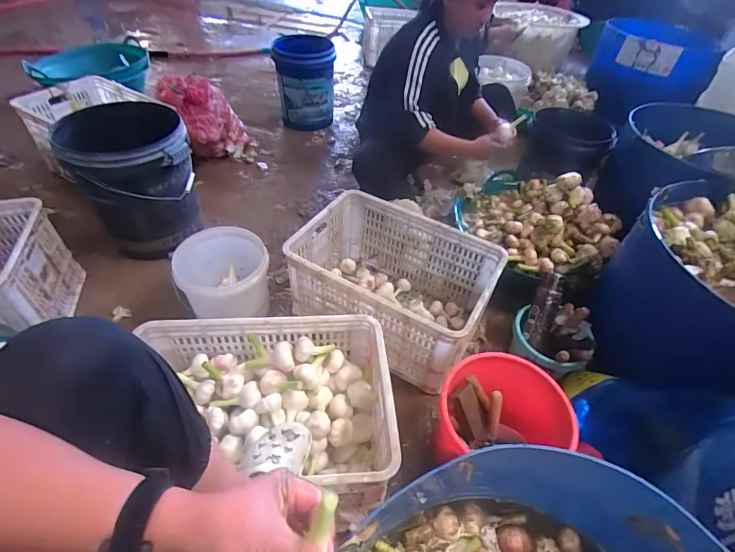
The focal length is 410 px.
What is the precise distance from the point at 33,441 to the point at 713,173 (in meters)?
1.65

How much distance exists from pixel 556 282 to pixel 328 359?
0.64 m

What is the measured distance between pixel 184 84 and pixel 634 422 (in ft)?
6.46

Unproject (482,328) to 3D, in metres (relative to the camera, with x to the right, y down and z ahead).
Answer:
(0.355, 0.163, 1.267)

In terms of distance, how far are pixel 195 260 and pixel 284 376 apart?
1.855 feet

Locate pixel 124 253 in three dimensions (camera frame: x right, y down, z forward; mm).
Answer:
(-876, -81, 1476)

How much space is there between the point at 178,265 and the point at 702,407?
1.37 metres

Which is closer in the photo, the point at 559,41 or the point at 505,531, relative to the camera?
the point at 505,531

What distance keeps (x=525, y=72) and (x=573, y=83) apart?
1.441 feet

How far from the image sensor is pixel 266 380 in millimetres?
904

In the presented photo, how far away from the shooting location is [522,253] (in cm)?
126.5

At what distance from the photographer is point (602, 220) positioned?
4.410ft

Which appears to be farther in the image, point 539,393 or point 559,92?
point 559,92

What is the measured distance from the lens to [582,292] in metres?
1.22

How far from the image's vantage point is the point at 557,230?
126.9 centimetres

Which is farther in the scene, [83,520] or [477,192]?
[477,192]

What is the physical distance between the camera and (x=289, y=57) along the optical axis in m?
2.02

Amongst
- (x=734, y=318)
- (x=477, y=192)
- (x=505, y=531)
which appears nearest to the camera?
(x=505, y=531)

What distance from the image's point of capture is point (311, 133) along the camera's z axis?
2.21m

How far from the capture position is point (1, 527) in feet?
0.91

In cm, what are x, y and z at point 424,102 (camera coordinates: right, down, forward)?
(17.6, -54.2, 127.9)

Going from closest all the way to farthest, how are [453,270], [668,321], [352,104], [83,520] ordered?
[83,520]
[668,321]
[453,270]
[352,104]

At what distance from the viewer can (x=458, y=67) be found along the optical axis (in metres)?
1.35
